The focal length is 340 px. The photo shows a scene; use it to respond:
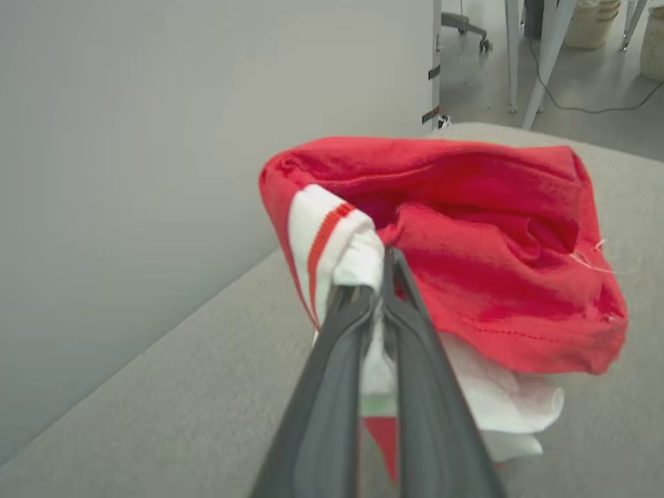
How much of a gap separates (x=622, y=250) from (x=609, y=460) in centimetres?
22.7

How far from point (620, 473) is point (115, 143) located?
1.865ft

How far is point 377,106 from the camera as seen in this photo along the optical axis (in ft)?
2.077

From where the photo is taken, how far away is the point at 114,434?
274 mm

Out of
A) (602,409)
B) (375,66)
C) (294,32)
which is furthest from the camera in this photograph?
(375,66)

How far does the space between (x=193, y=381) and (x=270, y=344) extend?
0.068 meters

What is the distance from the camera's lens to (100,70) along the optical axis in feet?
1.221

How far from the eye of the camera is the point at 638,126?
119.0 centimetres

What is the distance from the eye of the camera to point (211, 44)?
1.375 ft

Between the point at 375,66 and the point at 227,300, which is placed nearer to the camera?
the point at 227,300

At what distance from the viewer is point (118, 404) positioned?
11.53 inches

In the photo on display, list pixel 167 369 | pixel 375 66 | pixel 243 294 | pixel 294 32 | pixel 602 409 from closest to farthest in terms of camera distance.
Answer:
pixel 602 409, pixel 167 369, pixel 243 294, pixel 294 32, pixel 375 66

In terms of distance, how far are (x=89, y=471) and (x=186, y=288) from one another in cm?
34.8

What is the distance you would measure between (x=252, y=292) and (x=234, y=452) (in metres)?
0.152

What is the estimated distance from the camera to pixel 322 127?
1.906 ft

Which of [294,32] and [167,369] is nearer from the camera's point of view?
[167,369]

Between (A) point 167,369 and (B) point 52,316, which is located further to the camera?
(B) point 52,316

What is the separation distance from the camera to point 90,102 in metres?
0.382

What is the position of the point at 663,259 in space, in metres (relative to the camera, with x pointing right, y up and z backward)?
(0.347, -0.011, -0.313)

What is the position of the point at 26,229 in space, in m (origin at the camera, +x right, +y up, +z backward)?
(-0.351, 0.022, -0.410)

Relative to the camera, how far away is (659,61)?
135.8 cm

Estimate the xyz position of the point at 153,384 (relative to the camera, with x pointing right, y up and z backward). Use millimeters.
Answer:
(-150, -115, -301)

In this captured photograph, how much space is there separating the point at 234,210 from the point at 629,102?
1739 millimetres
